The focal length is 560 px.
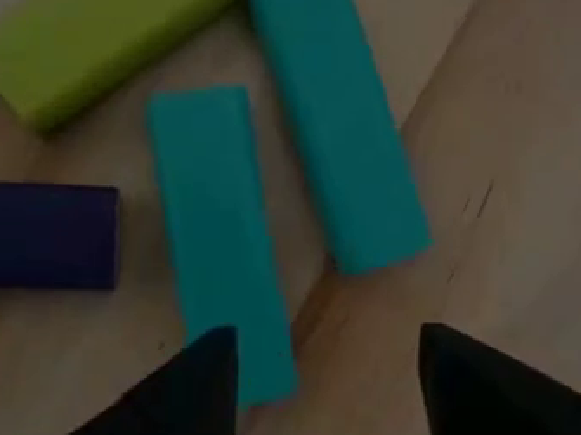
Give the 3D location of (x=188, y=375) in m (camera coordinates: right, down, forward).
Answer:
(-0.015, 0.023, 0.080)

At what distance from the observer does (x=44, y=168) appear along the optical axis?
138 mm

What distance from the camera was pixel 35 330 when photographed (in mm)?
136

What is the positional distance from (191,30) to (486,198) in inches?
3.61

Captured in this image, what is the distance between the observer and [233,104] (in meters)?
0.13

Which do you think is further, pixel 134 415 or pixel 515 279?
pixel 515 279

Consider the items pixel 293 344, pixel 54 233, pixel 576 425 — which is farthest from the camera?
pixel 293 344

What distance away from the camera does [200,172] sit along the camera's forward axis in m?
0.13

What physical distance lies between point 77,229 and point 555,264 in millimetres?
131

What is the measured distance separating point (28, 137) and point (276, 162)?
62mm

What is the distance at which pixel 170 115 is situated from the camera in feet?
0.43

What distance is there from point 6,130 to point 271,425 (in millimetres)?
100

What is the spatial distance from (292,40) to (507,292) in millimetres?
91

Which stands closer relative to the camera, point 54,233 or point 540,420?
point 540,420

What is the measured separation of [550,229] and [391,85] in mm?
62

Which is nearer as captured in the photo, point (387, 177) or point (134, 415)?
point (134, 415)

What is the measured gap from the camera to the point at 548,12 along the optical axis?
16.6 cm

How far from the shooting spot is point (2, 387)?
134mm

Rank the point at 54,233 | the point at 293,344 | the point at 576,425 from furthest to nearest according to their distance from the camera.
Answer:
the point at 293,344, the point at 54,233, the point at 576,425

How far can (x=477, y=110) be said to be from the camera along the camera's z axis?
160mm

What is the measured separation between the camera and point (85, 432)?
2.48 inches

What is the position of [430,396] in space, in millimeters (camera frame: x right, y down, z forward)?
(25, 31, 97)

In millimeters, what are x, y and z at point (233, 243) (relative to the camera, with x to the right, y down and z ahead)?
(-14, 6, 132)
